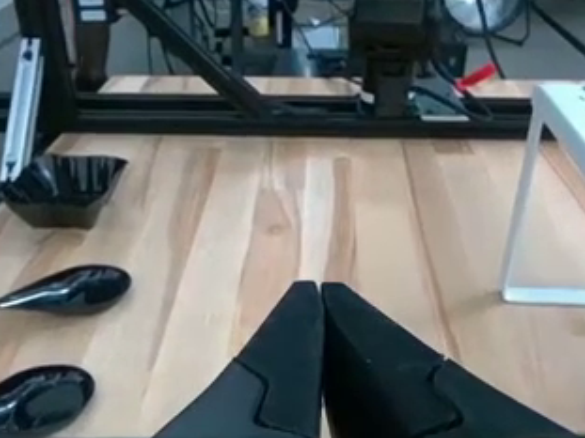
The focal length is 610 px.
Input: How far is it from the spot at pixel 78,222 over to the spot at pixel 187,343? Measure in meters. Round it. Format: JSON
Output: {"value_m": 0.17}
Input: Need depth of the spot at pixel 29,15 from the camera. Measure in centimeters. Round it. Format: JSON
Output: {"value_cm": 60}
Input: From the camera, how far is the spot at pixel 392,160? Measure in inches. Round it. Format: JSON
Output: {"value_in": 24}
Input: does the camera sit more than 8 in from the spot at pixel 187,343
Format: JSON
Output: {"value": true}
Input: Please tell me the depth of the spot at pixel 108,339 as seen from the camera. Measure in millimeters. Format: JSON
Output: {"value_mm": 399}
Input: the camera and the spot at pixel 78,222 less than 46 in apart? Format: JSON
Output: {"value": true}
